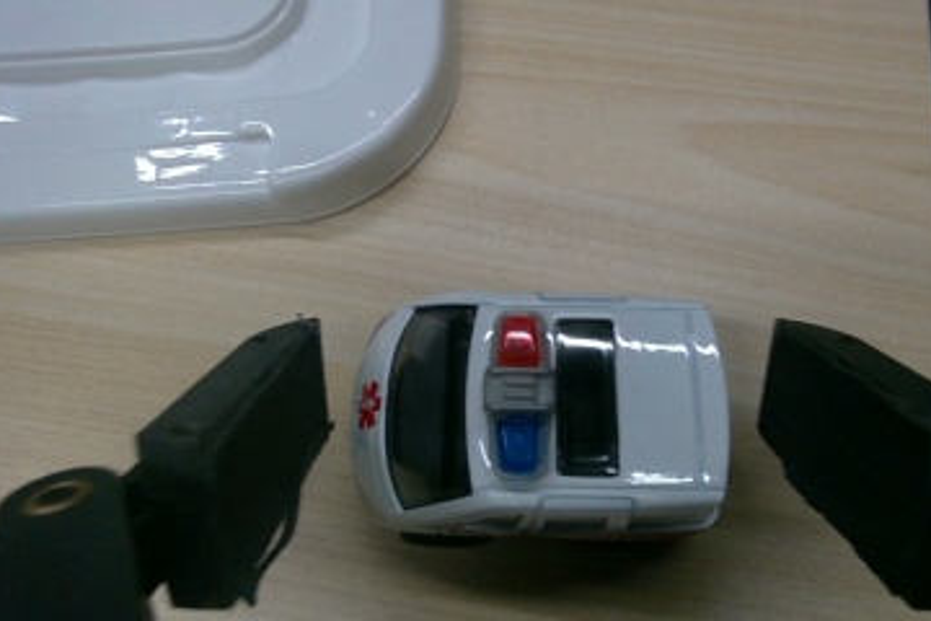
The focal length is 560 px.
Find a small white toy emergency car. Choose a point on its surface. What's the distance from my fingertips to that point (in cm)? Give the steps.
Where the fingertips would meet: at (540, 342), depth ≈ 11.2 cm
Small white toy emergency car: at (539, 423), depth ≈ 8.5 cm
Ahead = object depth − fingertip depth = 8.5 − 11.2 = -2.7 cm
Right of the fingertips ≈ -0.2 cm
Down from the fingertips ≈ 1.1 cm
Distance = √(ahead² + right² + down²) = √((-2.7)² + (-0.2)² + 1.1²) = 2.9 cm
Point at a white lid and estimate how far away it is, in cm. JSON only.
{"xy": [156, 115], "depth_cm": 12.8}
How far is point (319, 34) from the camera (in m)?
0.135
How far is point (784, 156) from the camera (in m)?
0.129
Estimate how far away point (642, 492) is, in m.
0.084
